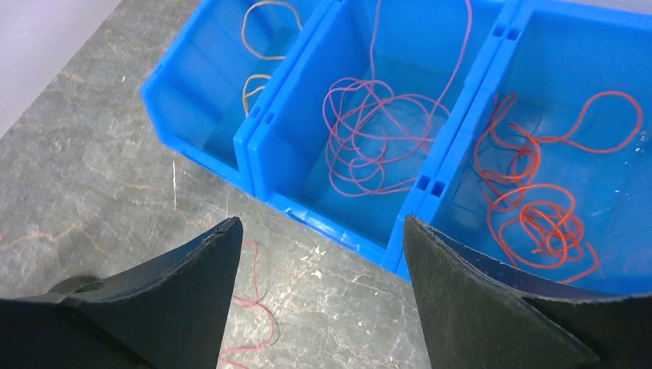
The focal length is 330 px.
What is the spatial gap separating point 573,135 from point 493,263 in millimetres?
302

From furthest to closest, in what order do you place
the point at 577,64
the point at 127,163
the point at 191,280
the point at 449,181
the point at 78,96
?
the point at 78,96 → the point at 127,163 → the point at 577,64 → the point at 449,181 → the point at 191,280

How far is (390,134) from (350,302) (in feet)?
0.61

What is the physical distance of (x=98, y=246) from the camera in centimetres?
44.6

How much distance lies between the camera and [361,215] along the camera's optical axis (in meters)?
0.35

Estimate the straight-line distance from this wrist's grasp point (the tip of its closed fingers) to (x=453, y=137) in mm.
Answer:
141

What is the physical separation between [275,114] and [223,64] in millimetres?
170

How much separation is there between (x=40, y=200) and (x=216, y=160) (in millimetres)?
352

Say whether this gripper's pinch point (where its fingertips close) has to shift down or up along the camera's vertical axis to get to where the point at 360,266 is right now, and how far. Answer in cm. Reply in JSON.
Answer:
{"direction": "down", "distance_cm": 6.6}

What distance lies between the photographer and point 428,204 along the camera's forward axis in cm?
23.0

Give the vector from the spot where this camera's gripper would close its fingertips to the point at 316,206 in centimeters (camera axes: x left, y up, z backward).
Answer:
(0.8, -0.7, -22.2)

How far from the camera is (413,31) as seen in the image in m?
0.34

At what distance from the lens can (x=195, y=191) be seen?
42.7 cm

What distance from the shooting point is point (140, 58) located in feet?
1.76

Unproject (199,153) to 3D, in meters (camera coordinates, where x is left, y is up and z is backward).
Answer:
(0.140, 0.036, -0.373)

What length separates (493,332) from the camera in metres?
0.07

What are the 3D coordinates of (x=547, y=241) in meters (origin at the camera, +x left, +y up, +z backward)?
(-0.200, -0.051, -0.295)

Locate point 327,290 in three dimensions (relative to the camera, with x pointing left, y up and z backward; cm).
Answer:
(-0.3, -11.0, -34.4)

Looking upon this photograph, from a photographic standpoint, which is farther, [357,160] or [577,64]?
[357,160]

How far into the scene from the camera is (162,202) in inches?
17.20

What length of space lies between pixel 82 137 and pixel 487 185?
582mm

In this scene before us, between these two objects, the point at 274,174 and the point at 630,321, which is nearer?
the point at 630,321

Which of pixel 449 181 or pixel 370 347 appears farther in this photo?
pixel 370 347

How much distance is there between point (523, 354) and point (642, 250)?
9.54 inches

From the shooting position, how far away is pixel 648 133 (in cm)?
28.5

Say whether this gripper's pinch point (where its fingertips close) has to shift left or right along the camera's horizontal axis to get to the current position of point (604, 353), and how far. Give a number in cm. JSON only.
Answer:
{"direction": "right", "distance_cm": 4.1}

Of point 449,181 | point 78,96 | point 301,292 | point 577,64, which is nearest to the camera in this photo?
point 449,181
